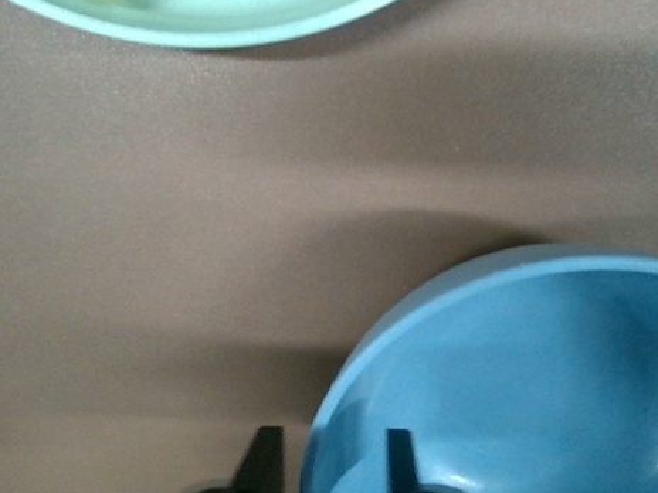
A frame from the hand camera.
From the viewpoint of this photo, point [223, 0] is 14.2 cm away.
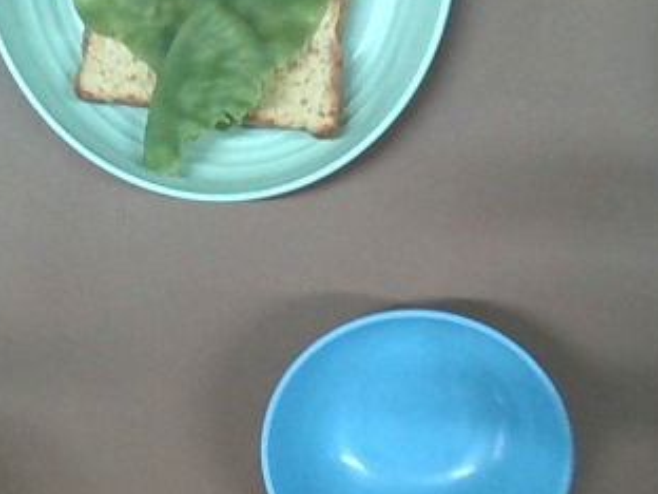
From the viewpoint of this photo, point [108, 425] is 41.8 cm away.
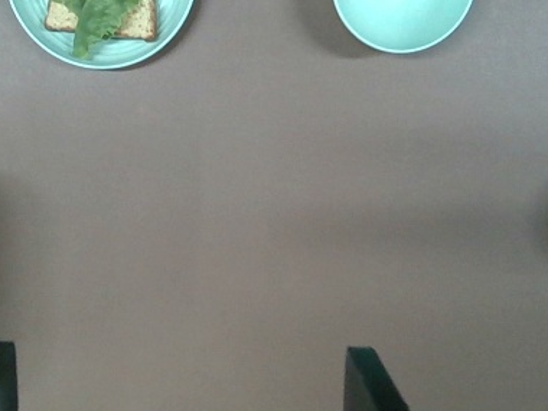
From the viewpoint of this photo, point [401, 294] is 65.4 cm away.
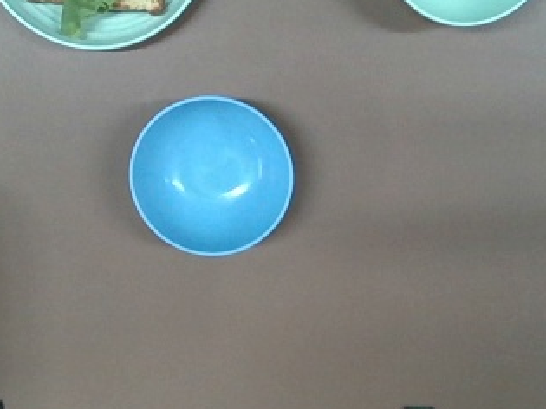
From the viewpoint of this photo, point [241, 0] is 57.3 cm away.
